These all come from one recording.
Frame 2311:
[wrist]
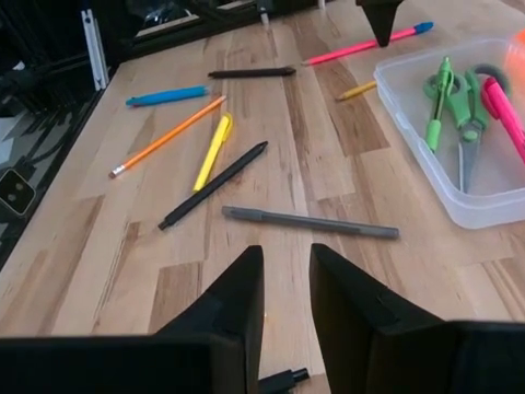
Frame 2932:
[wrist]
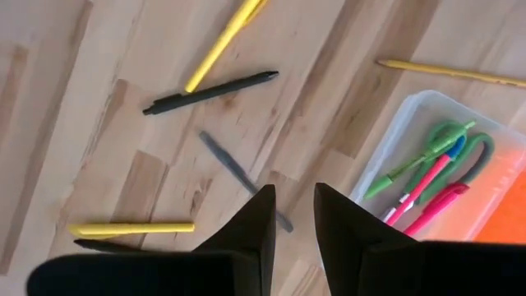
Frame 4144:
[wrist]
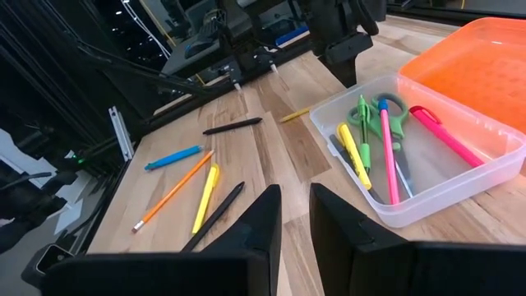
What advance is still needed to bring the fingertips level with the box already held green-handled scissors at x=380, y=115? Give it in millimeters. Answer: around 245 millimetres
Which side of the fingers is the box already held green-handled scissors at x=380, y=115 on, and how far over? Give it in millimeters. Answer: right: 136 millimetres
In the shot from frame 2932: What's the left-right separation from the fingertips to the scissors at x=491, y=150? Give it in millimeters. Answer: right: 226 millimetres
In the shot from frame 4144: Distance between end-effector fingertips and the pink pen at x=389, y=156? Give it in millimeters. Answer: around 210 millimetres
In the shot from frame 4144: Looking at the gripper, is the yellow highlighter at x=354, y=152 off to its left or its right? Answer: right
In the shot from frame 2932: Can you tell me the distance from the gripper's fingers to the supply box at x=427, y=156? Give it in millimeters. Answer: around 226 millimetres
